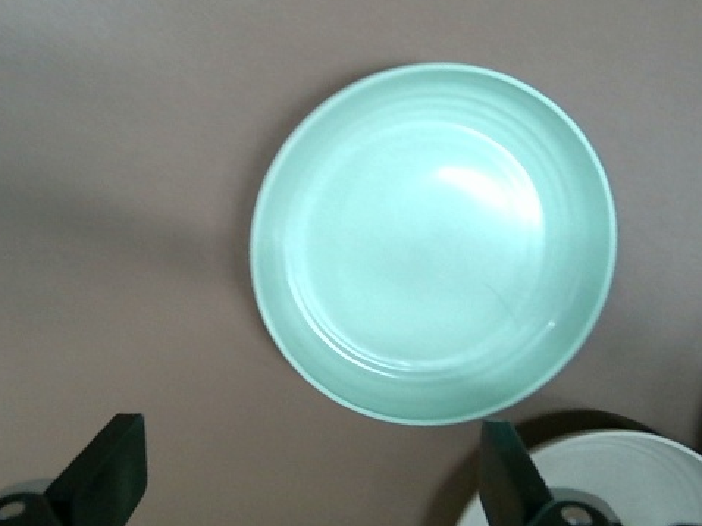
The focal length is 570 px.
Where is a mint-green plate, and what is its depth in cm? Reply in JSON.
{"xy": [435, 228], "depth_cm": 32.3}
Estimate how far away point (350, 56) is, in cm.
30.8
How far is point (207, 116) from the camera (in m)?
0.31
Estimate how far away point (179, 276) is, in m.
0.32
